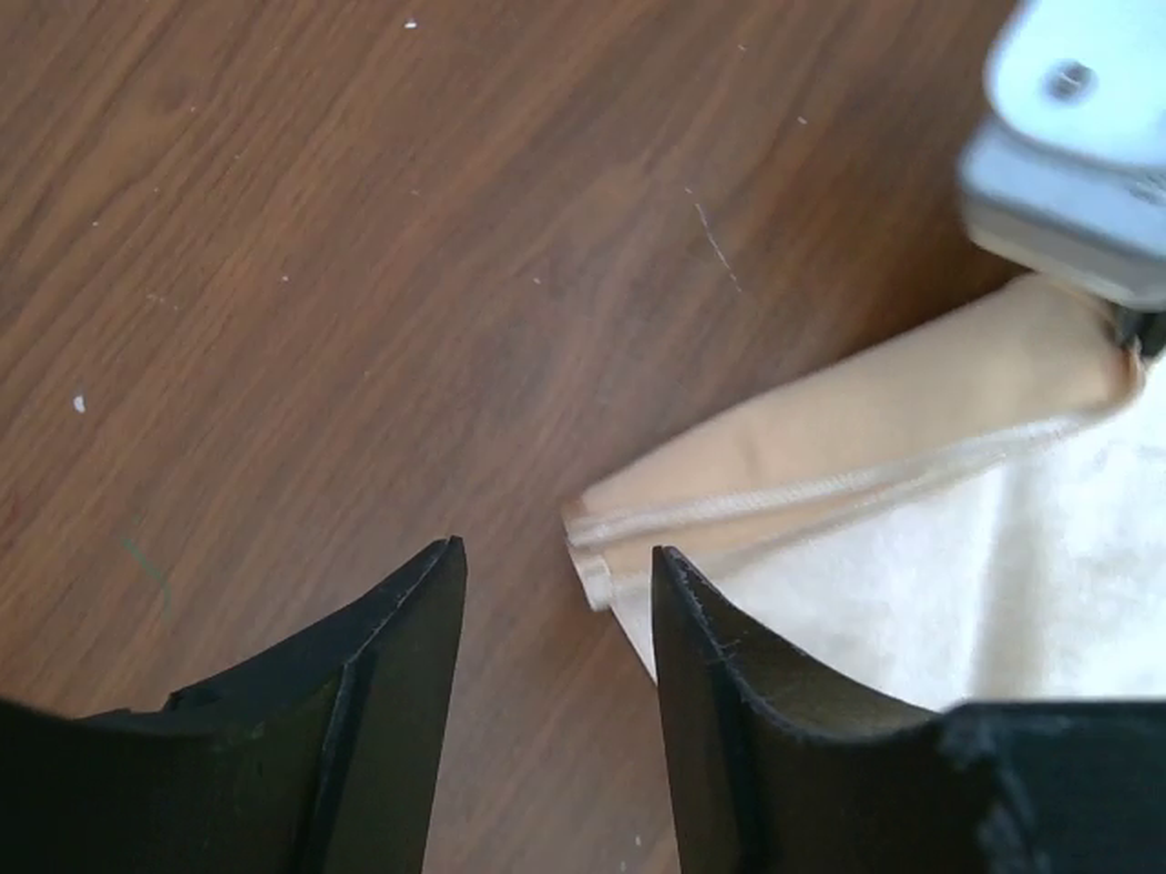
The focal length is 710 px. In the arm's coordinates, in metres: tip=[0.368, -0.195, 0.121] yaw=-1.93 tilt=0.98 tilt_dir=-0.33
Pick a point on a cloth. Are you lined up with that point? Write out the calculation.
Cloth: pixel (933, 510)
Where the gripper would land, going straight down: (579, 551)
Error right in the picture ≈ 0.126 m
Error up in the picture ≈ 0.014 m
Picture right, in the arm's axes = (cos(yaw), sin(yaw)) = (cos(-1.93), sin(-1.93)) = (-0.352, -0.936)
Picture up, in the arm's axes = (-sin(yaw), cos(yaw)) = (0.936, -0.352)
Move = error right × picture right + error up × picture up = 0.126 × (-0.352, -0.936) + 0.014 × (0.936, -0.352) = (-0.031, -0.123) m
Target = tip + move = (0.368, -0.195) + (-0.031, -0.123) = (0.337, -0.318) m
Distance to move = √((-0.031)² + (-0.123)²) = 0.127 m
Lined up (within 0.02 m)? 0.127 ≥ 0.02, so no
